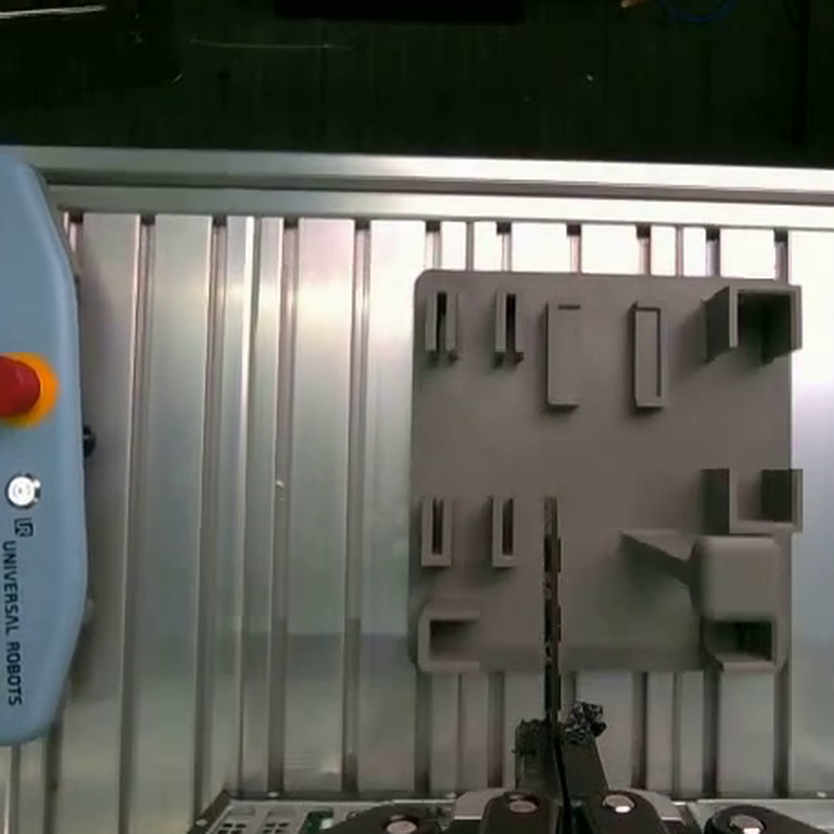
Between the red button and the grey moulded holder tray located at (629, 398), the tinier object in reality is the red button.
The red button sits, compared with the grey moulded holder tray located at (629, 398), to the left in the photo.
